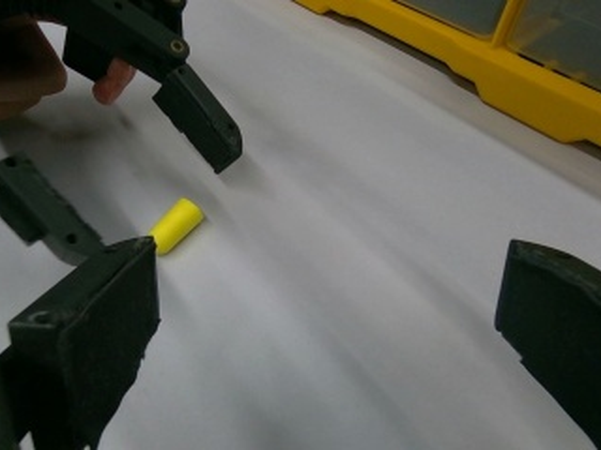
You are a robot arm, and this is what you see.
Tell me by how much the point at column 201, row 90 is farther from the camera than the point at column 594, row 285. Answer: 3.5 inches
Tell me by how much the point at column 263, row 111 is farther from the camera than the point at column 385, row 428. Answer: 4.0 inches
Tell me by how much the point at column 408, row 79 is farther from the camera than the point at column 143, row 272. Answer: 6.9 inches
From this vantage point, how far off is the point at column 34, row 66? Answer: 7.0 inches
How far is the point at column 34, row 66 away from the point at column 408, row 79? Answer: 7.9 inches
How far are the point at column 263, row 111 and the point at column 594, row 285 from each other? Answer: 7.4 inches
